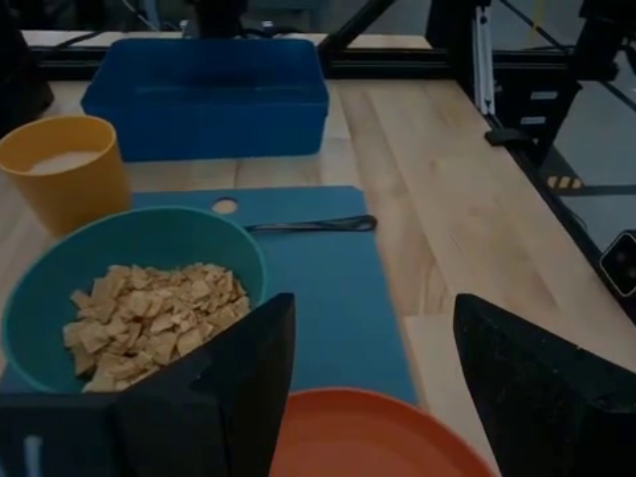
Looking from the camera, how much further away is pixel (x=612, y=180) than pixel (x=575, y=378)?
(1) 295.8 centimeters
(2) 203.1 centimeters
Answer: 2
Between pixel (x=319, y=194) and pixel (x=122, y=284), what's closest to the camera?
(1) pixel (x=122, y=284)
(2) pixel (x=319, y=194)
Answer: 1
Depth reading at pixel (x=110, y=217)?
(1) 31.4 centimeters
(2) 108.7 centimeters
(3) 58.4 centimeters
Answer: 1
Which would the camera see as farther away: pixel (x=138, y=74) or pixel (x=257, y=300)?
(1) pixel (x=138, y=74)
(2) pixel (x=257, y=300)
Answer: 1
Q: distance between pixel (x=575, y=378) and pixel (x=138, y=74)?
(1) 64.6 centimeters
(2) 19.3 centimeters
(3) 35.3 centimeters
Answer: 1
